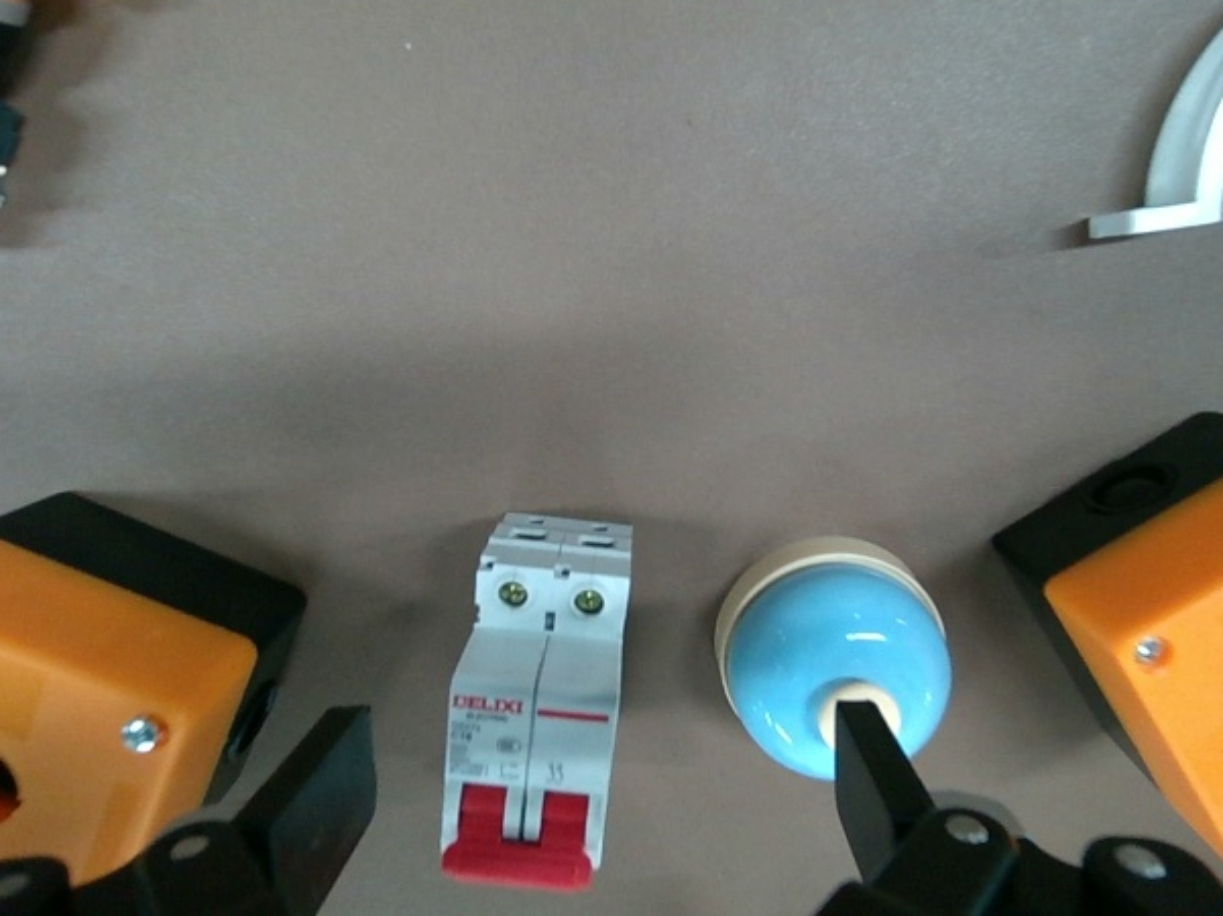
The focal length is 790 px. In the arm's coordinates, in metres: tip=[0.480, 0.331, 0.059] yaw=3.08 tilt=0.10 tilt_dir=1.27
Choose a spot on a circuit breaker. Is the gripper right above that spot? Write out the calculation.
Circuit breaker: pixel (534, 721)
Spot straight below the gripper: (605, 710)
Error right in the image ≈ -0.015 m
Error up in the image ≈ -0.001 m
Image right, in the arm's axes = (cos(yaw), sin(yaw)) = (cos(3.08), sin(3.08)) = (-0.998, 0.062)
Image up, in the arm's axes = (-sin(yaw), cos(yaw)) = (-0.062, -0.998)
Move = error right × image right + error up × image up = -0.015 × (-0.998, 0.062) + (-0.001) × (-0.062, -0.998) = (0.015, 0.000) m
New position = tip + move = (0.480, 0.331) + (0.015, 0.000) = (0.495, 0.331) m
Distance to move = √(0.015² + 0.000²) = 0.015 m
Lined up (within 0.02 m)? 0.015 < 0.02, so yes
